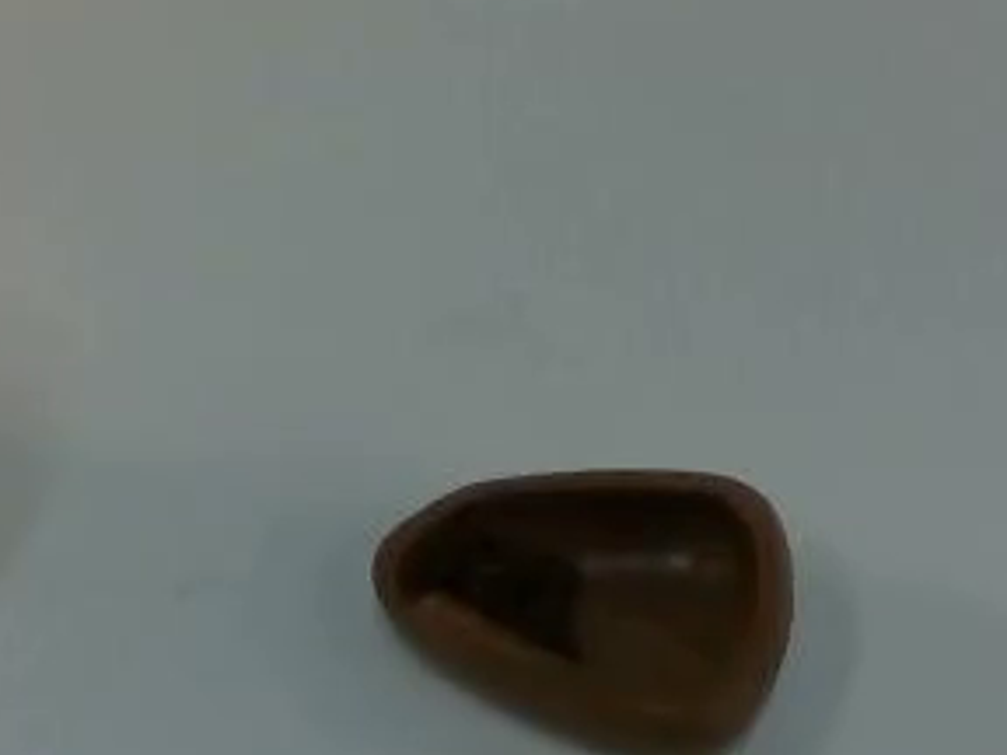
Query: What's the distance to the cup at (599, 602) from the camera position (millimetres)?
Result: Estimated at 496 millimetres.
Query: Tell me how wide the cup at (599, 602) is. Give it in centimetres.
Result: I'd estimate 9.0 centimetres.
